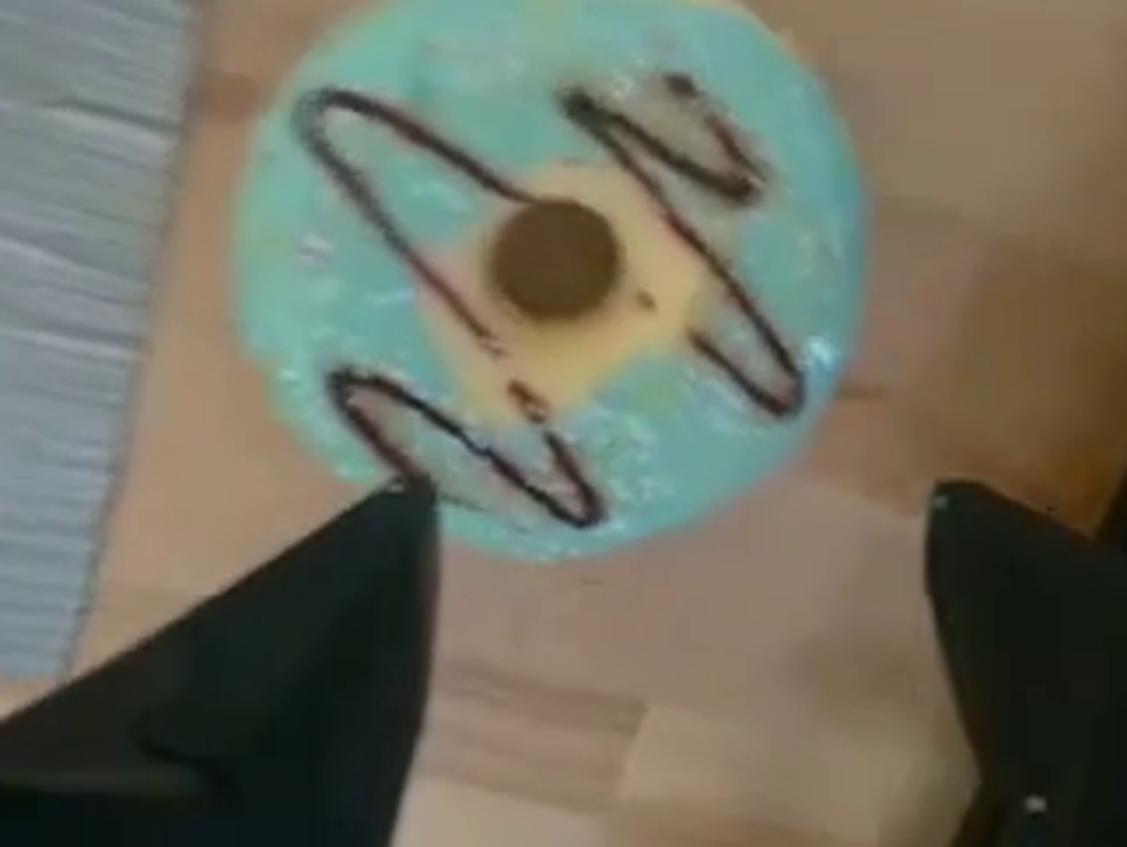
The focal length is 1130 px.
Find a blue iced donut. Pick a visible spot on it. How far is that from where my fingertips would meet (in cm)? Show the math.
Where the fingertips would meet: pixel (705, 523), depth ≈ 10.9 cm
Blue iced donut: pixel (719, 327), depth ≈ 17.8 cm
Forward = object depth - fingertip depth = 17.8 - 10.9 = 6.9 cm
Right of the fingertips ≈ 0.9 cm
Down from the fingertips ≈ -1.9 cm
Total distance = sqrt(forward^2 + right^2 + down^2) = sqrt(6.9^2 + 0.9^2 + (-1.9)^2) = 7.2 cm
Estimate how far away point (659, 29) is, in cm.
16.4
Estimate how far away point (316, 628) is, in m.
0.068
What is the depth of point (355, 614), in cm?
7.2
